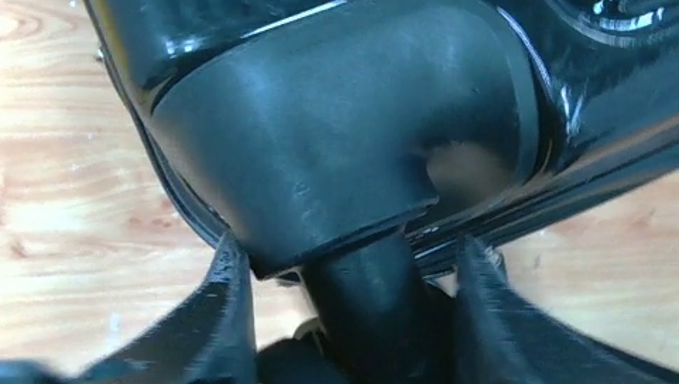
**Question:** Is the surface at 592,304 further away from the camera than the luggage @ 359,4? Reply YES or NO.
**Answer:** YES.

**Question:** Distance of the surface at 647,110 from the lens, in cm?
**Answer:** Maybe 13.6 centimetres.

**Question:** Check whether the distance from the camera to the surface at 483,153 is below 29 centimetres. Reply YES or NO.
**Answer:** YES.

